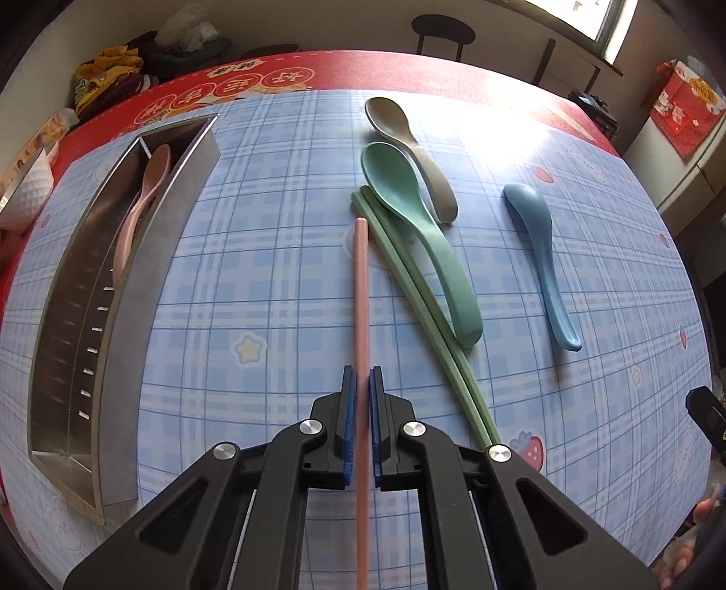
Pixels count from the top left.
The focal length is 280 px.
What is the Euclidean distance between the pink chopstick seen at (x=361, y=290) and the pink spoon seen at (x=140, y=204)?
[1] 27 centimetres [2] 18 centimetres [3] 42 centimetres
[2] 18 centimetres
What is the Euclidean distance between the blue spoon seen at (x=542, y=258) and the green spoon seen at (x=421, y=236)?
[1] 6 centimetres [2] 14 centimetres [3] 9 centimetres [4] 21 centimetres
[3] 9 centimetres
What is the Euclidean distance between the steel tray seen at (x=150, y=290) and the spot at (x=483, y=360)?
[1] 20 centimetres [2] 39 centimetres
[1] 20 centimetres
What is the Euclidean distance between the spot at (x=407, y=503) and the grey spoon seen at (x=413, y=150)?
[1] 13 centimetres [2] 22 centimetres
[2] 22 centimetres
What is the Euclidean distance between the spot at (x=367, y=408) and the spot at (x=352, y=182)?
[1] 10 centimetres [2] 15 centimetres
[2] 15 centimetres
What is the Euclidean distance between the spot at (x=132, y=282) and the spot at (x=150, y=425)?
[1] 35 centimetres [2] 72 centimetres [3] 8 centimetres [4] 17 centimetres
[3] 8 centimetres
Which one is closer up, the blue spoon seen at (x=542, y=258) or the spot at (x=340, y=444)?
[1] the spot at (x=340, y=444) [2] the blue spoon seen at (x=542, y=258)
[1] the spot at (x=340, y=444)
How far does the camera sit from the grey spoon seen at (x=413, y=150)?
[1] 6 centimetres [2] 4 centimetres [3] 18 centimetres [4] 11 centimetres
[3] 18 centimetres
